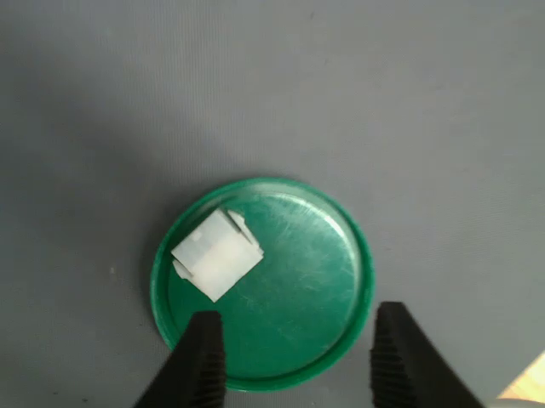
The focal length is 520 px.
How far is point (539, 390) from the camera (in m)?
0.232
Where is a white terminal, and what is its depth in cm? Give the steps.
Location: (217, 254)
Edges: (189, 280), (246, 227)
Size in pixels = √((246 - 189)² + (280 - 227)²) = 78 px
Physical size ≈ 2.8 cm
Depth = focal length · physical size / size in pixels = 520 · 2.8 / 78 = 18.7 cm
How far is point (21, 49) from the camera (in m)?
0.178
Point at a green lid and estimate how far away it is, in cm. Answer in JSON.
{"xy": [314, 280], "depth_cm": 20.4}
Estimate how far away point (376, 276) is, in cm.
20.9
